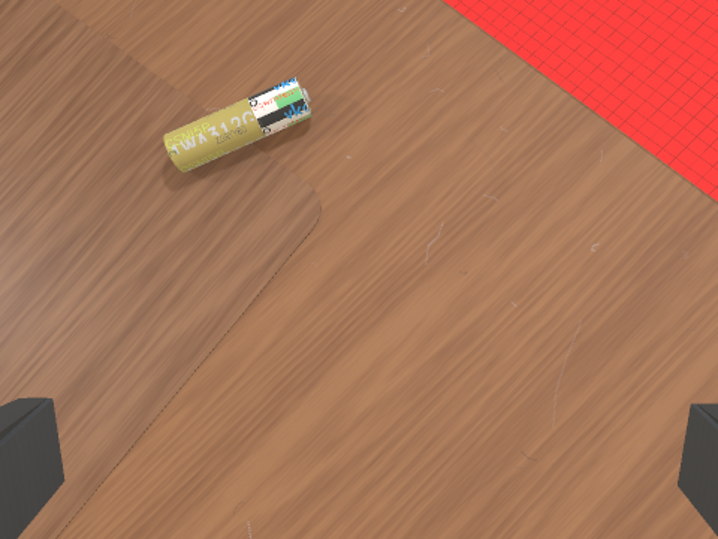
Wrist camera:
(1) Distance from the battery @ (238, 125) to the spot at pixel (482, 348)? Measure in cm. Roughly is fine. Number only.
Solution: 11
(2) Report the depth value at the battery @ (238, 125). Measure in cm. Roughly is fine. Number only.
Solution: 20
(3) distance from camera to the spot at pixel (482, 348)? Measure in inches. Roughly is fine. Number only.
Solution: 7
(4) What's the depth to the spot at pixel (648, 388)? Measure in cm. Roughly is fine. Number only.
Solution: 17
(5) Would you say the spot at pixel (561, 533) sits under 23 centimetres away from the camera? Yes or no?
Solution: yes
